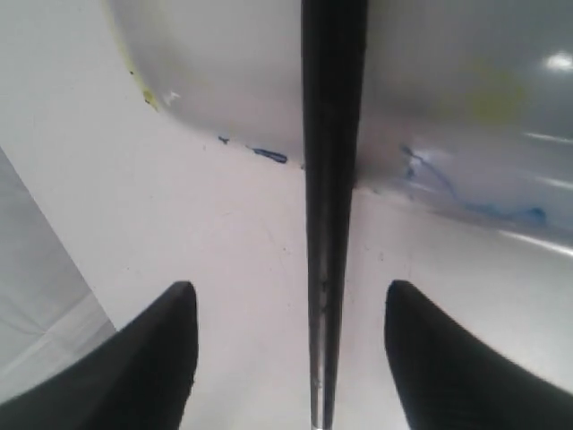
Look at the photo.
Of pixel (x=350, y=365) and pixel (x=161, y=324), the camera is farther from pixel (x=350, y=365).
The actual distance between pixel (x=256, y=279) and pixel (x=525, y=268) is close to 13.2cm.
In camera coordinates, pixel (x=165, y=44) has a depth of 14.7cm.
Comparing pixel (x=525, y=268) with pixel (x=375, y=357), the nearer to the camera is pixel (x=525, y=268).
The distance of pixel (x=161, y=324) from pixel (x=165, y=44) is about 9.5cm.
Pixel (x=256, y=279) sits 21.8cm from the camera.
